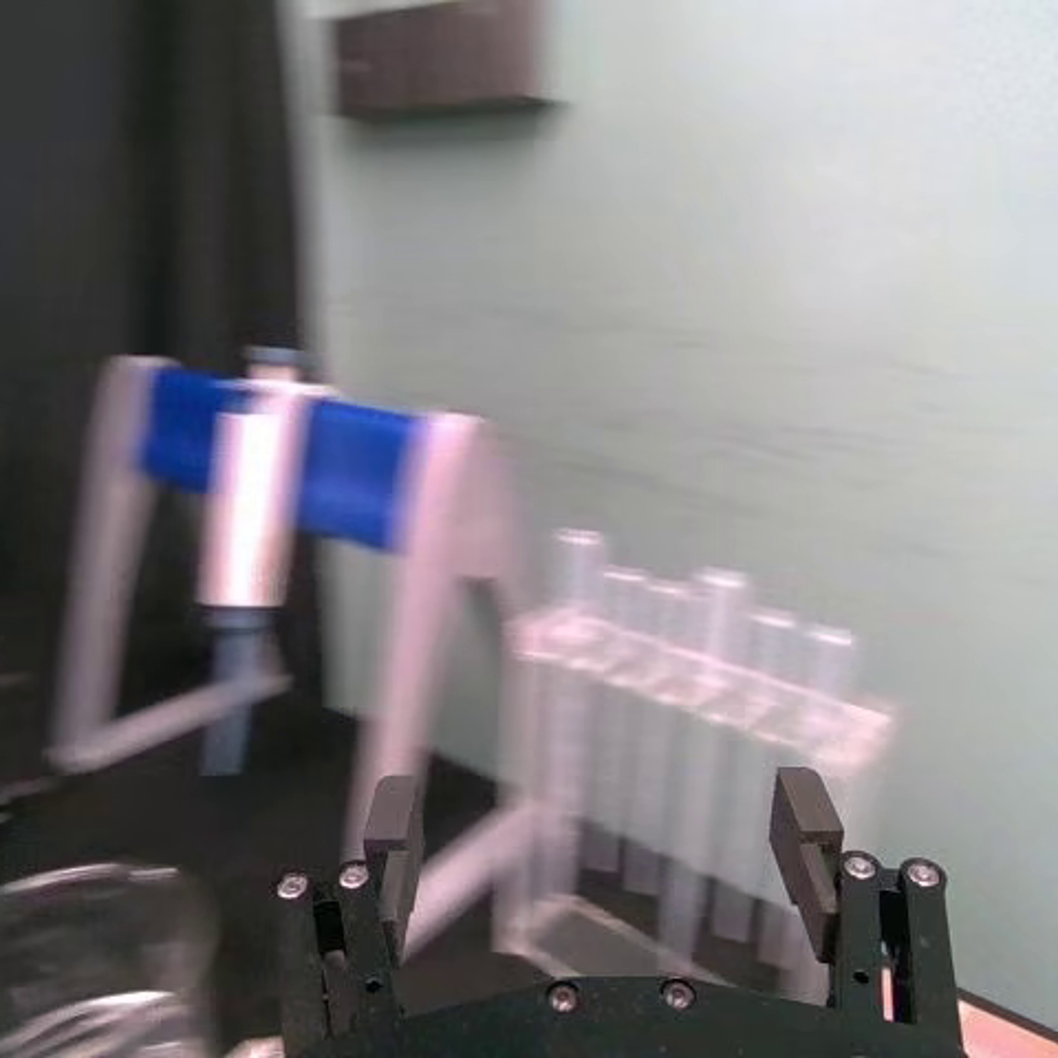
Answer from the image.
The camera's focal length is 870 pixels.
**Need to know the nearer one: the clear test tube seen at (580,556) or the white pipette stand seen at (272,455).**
The clear test tube.

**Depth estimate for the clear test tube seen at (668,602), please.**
About 367 millimetres.

